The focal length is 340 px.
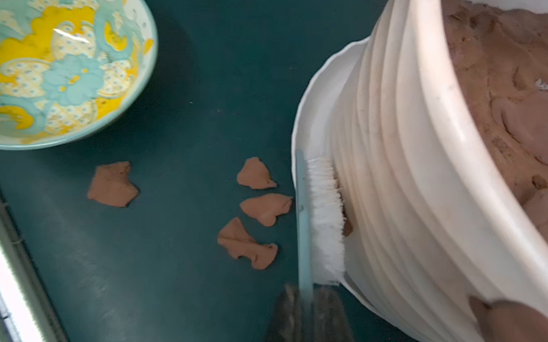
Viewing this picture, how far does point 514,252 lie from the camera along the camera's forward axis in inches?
3.17

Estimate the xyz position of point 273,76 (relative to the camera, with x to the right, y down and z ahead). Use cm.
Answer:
(0.0, -7.8, 28.7)

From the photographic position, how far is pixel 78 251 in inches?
9.22

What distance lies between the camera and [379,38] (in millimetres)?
130

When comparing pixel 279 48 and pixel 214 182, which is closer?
pixel 214 182

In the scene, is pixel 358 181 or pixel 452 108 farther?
pixel 358 181

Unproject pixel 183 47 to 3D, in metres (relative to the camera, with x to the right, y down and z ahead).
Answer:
(-0.076, -0.098, 0.281)

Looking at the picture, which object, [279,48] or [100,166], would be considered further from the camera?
[279,48]

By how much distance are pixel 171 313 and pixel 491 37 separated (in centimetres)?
24.7

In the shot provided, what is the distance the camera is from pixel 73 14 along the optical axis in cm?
24.8

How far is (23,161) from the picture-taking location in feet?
0.80

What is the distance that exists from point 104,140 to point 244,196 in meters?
0.11

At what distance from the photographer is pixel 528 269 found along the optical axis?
0.08 m

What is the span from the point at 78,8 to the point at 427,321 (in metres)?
0.28

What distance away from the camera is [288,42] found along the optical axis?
11.78 inches

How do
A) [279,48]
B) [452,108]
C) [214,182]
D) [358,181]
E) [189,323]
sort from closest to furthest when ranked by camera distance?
1. [452,108]
2. [358,181]
3. [189,323]
4. [214,182]
5. [279,48]

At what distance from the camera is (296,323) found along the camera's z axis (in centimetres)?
8.4

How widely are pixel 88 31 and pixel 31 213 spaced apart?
0.413ft

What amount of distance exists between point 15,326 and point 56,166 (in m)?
0.09

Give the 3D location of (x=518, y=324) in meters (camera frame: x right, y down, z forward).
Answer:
(0.065, 0.038, 0.092)

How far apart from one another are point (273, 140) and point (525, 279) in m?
0.20

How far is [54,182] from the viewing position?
0.24 metres

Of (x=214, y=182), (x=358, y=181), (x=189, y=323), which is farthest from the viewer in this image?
(x=214, y=182)
